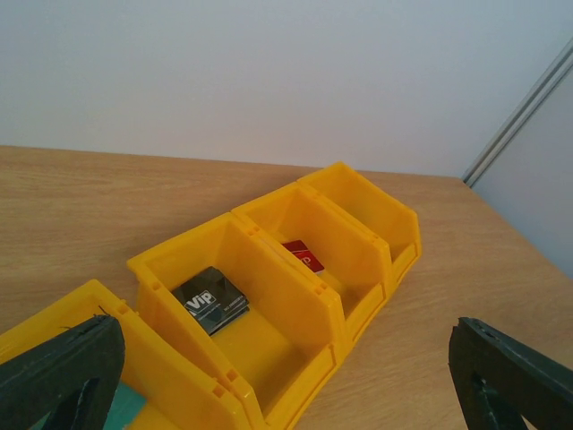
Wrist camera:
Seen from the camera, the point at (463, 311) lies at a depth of 49cm.
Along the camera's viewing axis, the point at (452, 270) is 56cm out.
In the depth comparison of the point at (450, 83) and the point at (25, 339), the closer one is the point at (25, 339).
